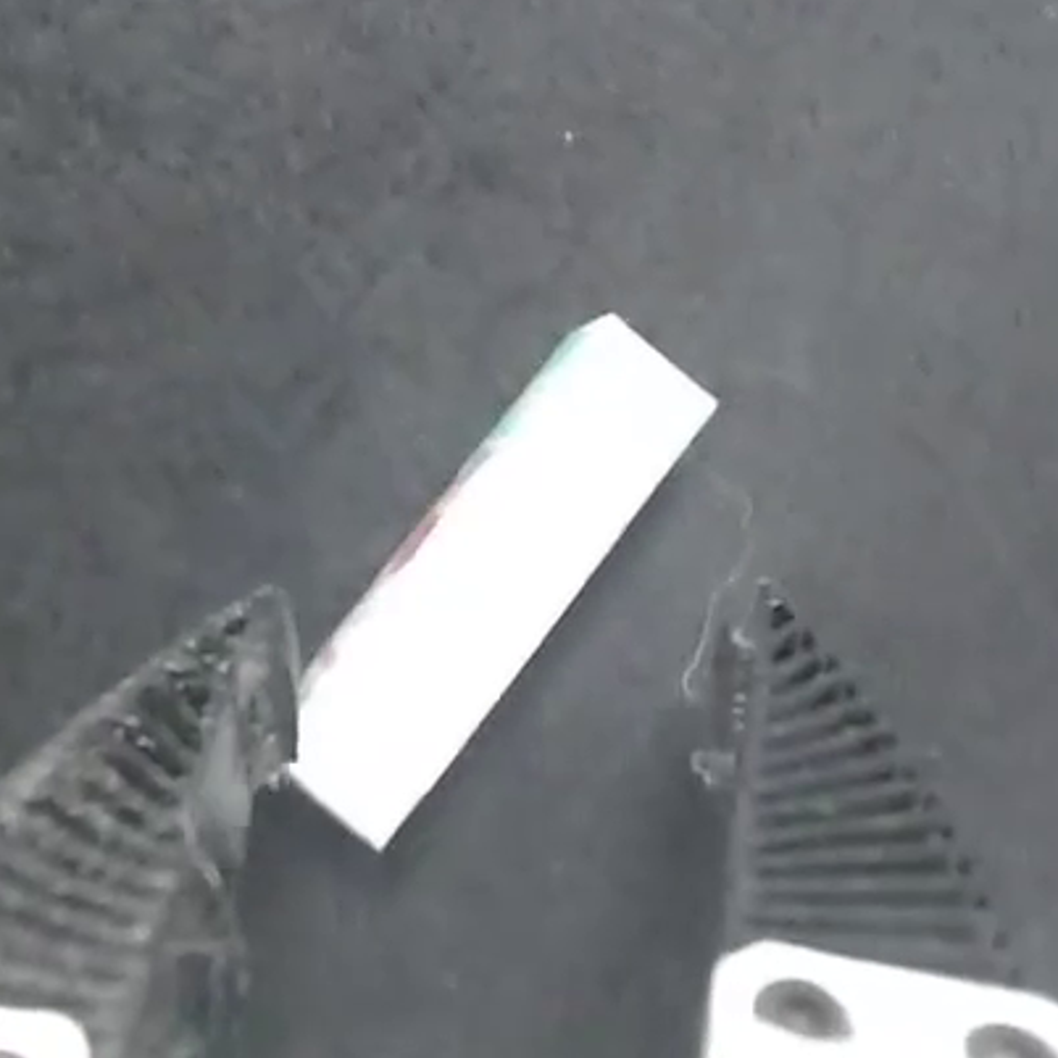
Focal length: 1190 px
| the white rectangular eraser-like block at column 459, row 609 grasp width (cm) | 2.1 |
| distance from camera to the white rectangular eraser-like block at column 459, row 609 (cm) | 14.9 |
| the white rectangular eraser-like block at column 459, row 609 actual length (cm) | 7.1 |
